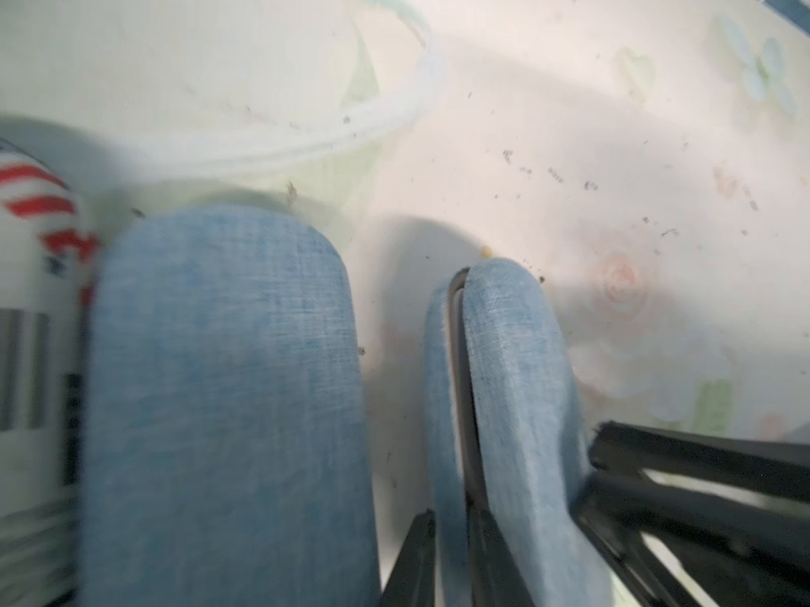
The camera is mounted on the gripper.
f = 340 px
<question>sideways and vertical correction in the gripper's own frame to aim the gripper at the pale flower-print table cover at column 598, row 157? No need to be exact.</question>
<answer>right 9 centimeters and up 8 centimeters</answer>
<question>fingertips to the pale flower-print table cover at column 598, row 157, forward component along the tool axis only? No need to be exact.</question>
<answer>around 16 centimeters</answer>
